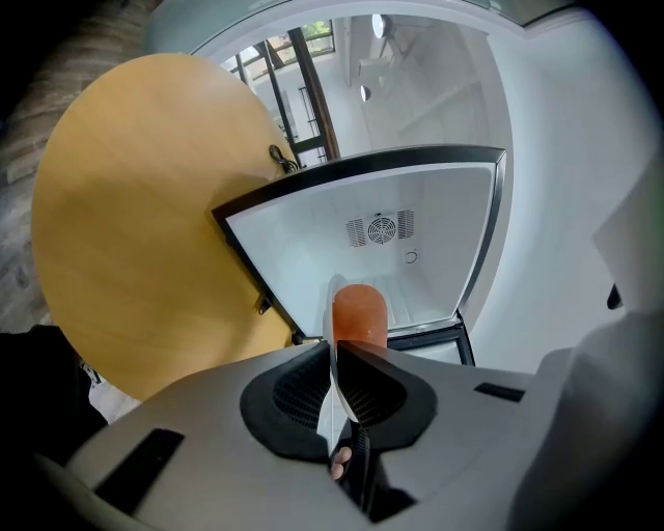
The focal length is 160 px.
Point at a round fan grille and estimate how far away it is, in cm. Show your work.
Position in the image: (381, 231)
Edge pixels: (372, 240), (392, 220)
Apparent size = sqrt((392 - 372)^2 + (240 - 220)^2) = 28 px
Physical size ≈ 8.2 cm
Depth = focal length * physical size / apparent size = 160 * 8.2 / 28 = 46.9 cm
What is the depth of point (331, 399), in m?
0.313
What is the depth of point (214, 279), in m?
0.225
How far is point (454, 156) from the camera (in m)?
0.145
